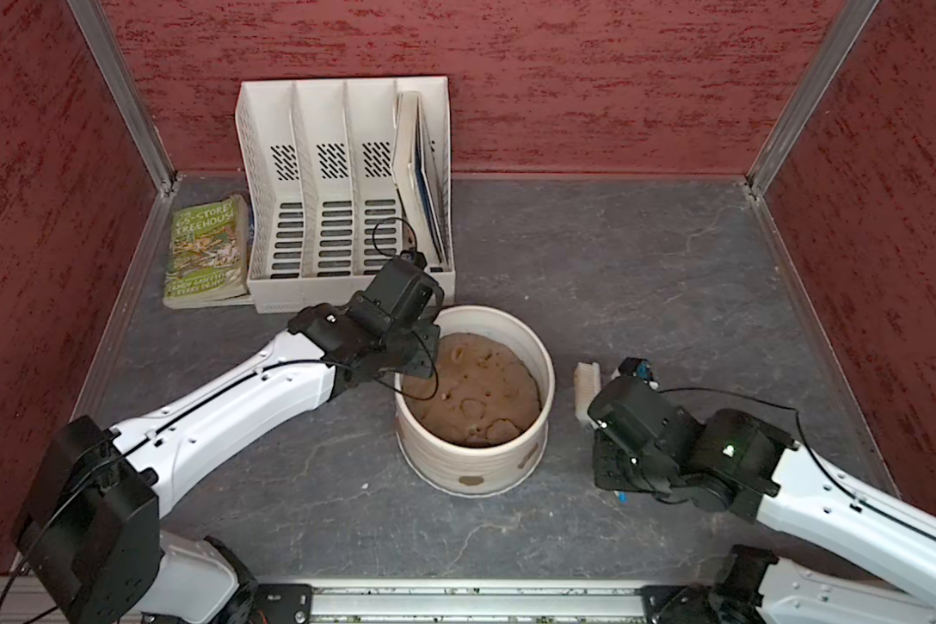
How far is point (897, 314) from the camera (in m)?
0.911
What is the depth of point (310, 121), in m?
1.046
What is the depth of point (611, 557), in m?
0.806
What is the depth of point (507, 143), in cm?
120.9
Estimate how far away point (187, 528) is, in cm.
82.6
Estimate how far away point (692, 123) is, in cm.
117.6
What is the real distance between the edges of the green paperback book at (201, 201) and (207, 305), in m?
0.214
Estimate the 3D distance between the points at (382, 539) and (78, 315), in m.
0.590
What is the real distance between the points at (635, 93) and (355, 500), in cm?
81.9
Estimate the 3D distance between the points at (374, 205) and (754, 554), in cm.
79.4
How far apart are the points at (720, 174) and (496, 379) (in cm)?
73.5
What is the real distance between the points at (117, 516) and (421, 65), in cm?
84.3
